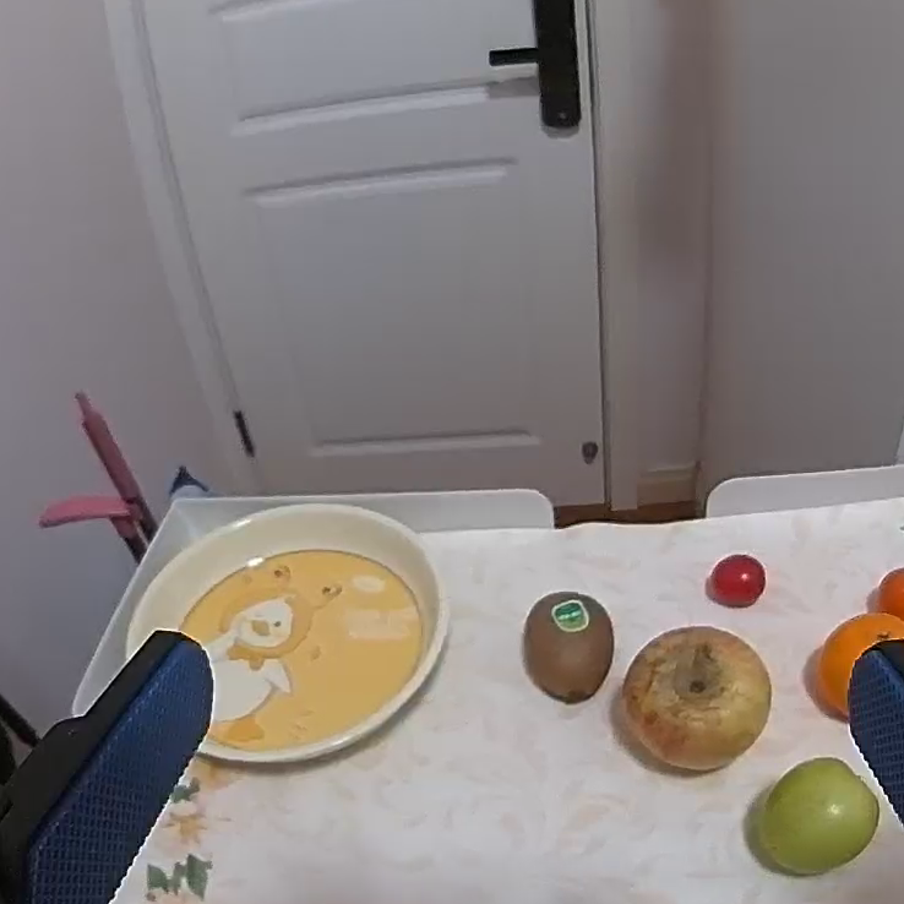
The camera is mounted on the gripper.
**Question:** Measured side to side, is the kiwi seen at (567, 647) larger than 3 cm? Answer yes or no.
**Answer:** Yes

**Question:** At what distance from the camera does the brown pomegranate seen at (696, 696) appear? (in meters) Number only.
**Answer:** 0.325

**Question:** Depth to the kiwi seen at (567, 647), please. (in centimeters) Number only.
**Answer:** 38.3

